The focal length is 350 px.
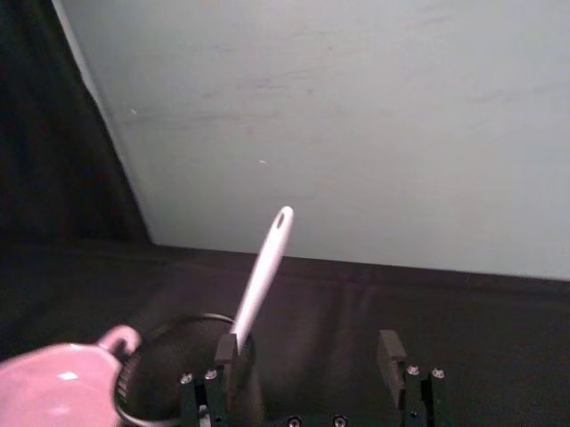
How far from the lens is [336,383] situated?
0.313 m

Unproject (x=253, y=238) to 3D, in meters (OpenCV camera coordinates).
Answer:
(-0.081, 0.064, 0.910)

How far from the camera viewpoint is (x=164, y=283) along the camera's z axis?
48.5cm

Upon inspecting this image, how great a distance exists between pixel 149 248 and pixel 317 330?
1.108 ft

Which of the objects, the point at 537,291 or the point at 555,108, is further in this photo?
the point at 555,108

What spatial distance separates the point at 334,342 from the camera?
351 millimetres

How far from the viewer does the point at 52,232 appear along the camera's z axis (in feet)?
2.918

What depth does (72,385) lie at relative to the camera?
30.9 centimetres

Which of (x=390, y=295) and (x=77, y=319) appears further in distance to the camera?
(x=77, y=319)

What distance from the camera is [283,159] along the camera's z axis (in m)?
0.772

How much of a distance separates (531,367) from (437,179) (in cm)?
43.9

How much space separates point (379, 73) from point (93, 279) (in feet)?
1.919

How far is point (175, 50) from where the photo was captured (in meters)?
0.739

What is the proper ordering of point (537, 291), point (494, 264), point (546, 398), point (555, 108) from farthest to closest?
point (494, 264), point (555, 108), point (537, 291), point (546, 398)

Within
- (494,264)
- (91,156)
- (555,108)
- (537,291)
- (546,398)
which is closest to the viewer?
(546,398)

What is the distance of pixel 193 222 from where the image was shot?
960 mm

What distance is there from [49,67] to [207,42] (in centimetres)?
38.4

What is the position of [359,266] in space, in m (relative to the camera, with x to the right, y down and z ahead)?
(0.095, 0.067, 0.447)

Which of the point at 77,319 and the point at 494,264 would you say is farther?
the point at 494,264

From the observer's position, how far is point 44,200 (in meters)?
0.858

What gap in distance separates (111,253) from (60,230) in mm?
428

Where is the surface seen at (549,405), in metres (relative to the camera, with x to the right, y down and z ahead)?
(0.204, 0.148, 0.268)

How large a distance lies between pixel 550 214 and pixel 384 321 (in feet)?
1.587
